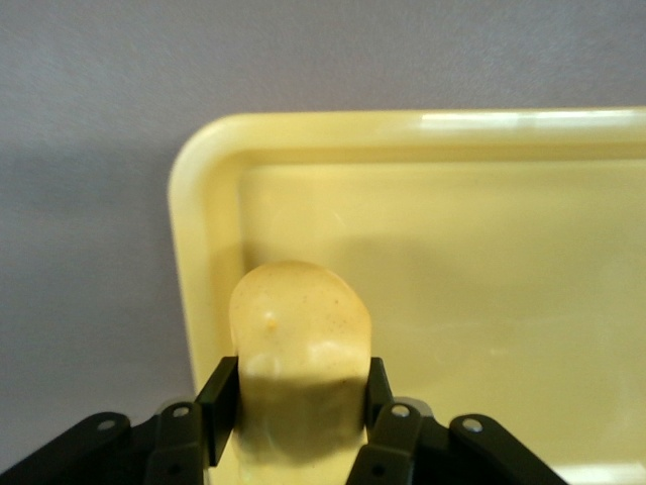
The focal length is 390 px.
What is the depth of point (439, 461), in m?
0.104
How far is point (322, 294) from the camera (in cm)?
14.0
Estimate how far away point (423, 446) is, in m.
0.106
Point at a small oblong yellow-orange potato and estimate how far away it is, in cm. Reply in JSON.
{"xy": [299, 320], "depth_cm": 13.3}
